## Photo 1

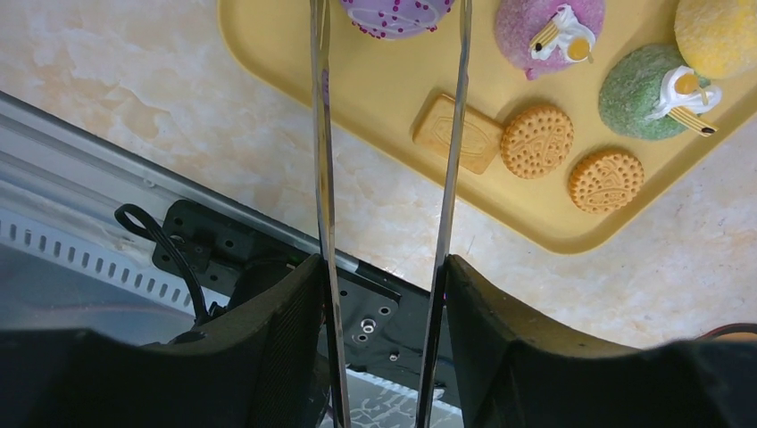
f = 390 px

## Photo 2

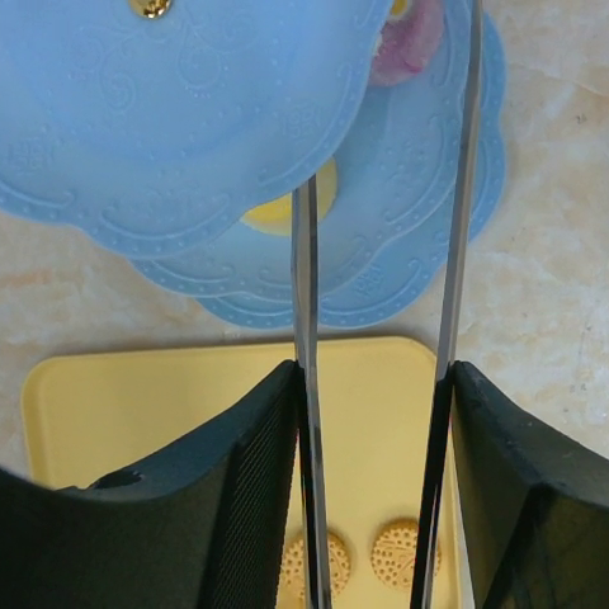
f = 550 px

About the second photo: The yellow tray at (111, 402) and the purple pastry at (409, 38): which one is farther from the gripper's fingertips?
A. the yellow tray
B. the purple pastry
A
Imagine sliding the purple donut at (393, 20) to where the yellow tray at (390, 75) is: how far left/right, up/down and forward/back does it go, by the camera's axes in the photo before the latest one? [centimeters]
left 0.1 cm / down 1.2 cm / forward 4.4 cm
